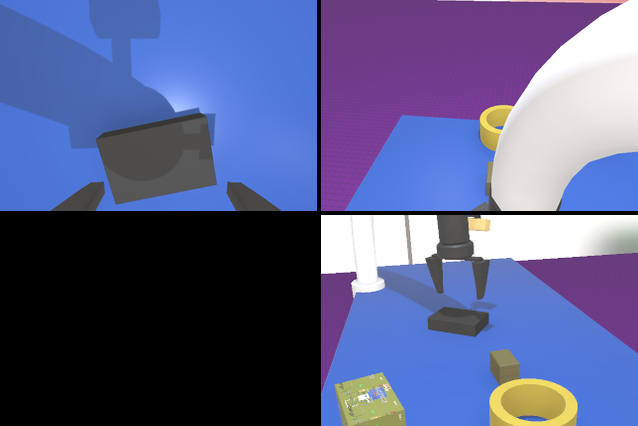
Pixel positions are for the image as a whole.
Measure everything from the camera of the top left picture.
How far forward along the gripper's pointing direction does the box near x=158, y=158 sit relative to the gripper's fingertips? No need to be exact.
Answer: 0.04 m
